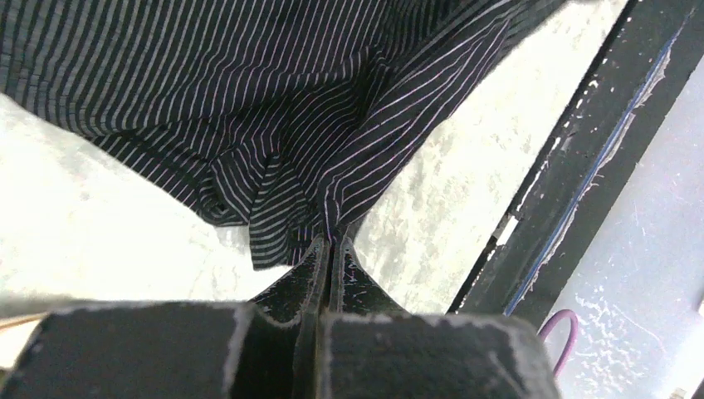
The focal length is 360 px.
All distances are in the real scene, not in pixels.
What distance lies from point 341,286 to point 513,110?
0.27m

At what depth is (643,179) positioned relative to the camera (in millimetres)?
381

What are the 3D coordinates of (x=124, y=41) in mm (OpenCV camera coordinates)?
(-119, -84, 187)

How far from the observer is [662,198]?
1.326 feet

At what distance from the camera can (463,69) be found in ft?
0.55

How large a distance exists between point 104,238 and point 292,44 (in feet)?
0.54

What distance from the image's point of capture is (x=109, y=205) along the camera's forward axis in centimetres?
21.1

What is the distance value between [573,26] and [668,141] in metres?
0.19

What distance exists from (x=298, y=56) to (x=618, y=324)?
0.50 meters

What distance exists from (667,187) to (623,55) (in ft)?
0.58

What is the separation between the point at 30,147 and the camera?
19.0cm

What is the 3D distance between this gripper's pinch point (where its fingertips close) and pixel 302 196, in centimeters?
5.3

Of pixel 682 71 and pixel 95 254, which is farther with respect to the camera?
pixel 682 71

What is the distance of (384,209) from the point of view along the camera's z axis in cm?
28.1

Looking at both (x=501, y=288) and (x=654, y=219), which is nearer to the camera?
(x=501, y=288)

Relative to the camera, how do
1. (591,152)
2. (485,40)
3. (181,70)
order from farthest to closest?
1. (591,152)
2. (181,70)
3. (485,40)

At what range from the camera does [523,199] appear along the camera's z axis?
330 mm

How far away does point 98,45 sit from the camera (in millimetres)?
184

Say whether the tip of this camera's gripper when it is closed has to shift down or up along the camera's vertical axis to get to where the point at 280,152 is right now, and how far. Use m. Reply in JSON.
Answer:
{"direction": "up", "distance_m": 0.045}

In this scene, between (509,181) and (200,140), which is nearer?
(200,140)

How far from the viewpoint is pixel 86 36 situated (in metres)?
0.18

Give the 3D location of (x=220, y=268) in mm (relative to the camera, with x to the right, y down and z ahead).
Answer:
(-90, 46, 246)

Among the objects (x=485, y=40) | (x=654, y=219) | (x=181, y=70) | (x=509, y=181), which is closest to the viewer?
(x=485, y=40)

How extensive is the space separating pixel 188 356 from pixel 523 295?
388mm

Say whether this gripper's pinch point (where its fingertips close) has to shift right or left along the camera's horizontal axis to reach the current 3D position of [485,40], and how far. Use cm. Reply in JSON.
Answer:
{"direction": "right", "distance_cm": 6.8}

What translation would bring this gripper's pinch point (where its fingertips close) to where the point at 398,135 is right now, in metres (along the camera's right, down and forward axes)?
(0.028, -0.048, 0.018)

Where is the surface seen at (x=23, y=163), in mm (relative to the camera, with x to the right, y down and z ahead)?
(-176, -21, 191)
